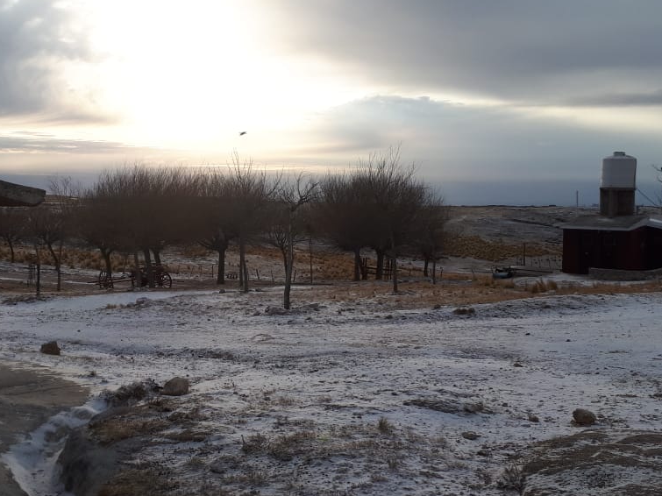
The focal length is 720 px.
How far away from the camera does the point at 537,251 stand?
59778 mm

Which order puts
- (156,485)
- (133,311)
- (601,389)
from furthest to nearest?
1. (133,311)
2. (601,389)
3. (156,485)

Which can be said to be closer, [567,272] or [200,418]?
[200,418]

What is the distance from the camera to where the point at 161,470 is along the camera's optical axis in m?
5.86

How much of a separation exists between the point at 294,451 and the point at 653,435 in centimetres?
317

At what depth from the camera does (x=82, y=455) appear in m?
6.42

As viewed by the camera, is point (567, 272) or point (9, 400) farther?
point (567, 272)

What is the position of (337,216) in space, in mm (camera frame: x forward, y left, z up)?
(38748, -302, 1708)

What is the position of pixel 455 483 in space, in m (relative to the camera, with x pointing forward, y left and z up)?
(5.61, -0.93, -1.77)

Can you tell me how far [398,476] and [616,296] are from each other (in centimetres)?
1462

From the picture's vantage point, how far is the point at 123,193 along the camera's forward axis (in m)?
32.0

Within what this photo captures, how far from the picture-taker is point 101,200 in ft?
107

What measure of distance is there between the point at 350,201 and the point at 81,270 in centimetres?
1555

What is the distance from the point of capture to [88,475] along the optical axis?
19.7 feet

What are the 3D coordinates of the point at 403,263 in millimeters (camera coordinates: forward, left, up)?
(51821, -5073, -1071)

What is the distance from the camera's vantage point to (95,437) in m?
6.80

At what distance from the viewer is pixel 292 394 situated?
864cm

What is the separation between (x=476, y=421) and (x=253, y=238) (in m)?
28.3

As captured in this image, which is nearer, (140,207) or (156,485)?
(156,485)

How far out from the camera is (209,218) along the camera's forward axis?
32694 mm

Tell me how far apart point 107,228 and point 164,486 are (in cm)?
2689

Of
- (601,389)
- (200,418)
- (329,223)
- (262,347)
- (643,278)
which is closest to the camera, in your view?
(200,418)

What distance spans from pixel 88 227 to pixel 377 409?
27.5m
